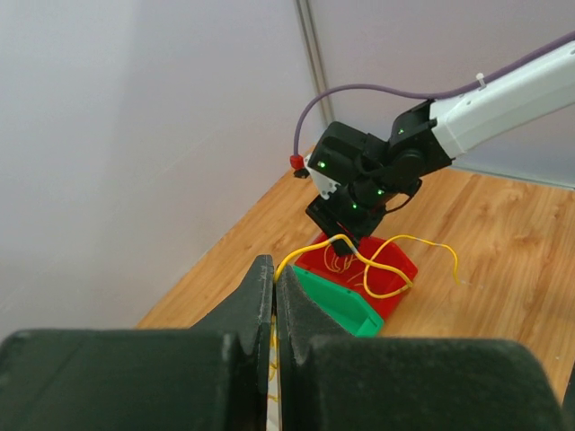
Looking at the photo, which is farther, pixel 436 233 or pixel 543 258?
pixel 436 233

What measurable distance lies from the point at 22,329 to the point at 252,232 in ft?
1.615

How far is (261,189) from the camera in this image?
1.011 meters

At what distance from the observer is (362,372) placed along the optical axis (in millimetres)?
33

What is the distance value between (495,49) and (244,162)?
1.875 feet

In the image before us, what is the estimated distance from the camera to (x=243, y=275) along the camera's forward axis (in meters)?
0.833

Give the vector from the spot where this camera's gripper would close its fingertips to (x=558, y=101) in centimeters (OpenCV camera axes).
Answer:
(26.4, -12.9, 22.6)

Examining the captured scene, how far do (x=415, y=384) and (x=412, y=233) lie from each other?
0.802 metres

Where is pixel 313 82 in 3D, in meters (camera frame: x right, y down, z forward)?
(0.068, -0.361, 1.055)

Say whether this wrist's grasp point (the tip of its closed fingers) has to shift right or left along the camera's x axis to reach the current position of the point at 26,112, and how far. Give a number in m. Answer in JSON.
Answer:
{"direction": "left", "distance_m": 0.382}

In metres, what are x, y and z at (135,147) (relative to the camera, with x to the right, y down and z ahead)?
(-0.282, -0.125, 0.709)

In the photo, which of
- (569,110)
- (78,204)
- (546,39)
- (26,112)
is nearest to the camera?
(26,112)

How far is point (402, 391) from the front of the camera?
0.104ft

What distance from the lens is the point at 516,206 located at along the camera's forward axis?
0.775 m

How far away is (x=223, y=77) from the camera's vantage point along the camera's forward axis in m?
0.823

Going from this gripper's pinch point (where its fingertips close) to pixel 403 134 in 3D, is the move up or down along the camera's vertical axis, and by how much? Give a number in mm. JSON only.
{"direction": "up", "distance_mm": 115}

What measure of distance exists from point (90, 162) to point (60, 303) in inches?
10.15

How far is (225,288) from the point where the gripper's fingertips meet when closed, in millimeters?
694

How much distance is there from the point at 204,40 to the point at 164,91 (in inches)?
5.35

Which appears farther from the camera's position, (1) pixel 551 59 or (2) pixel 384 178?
(2) pixel 384 178

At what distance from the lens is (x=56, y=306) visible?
2.197 ft

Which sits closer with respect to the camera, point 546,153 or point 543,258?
point 543,258

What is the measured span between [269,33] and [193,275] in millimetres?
581

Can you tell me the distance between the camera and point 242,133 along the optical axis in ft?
2.978

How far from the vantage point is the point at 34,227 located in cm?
60.9

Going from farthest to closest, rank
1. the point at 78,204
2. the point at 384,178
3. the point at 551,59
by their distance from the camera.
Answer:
the point at 78,204
the point at 384,178
the point at 551,59

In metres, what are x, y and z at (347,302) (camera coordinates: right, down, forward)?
(0.099, 0.145, 0.650)
